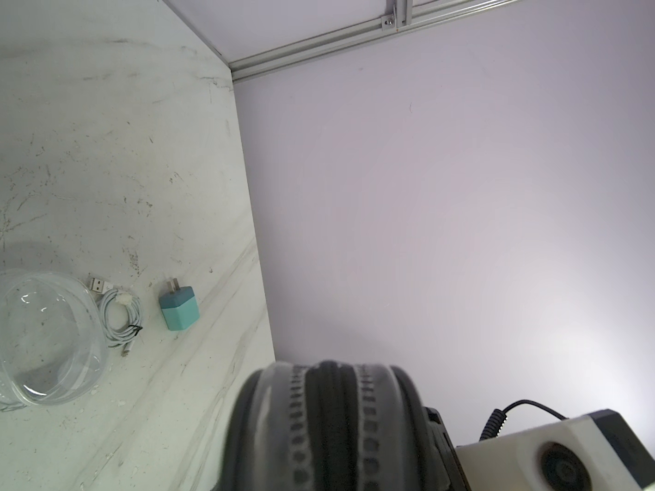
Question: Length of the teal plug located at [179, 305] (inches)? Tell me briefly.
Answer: Looks like 2.5 inches.

